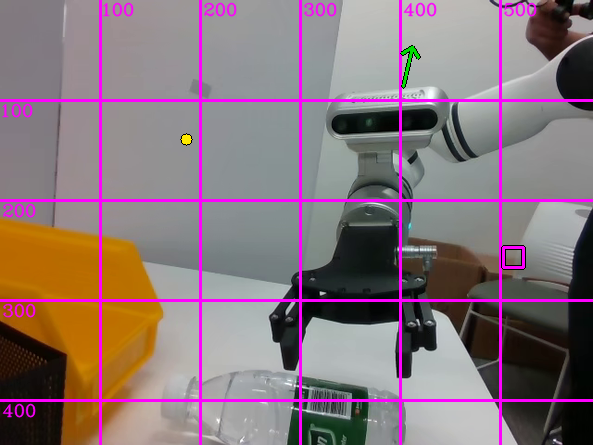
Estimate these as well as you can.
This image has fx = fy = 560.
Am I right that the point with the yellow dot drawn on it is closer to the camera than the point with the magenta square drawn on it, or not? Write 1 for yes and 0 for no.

1

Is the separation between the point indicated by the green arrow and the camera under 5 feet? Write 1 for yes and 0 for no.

0

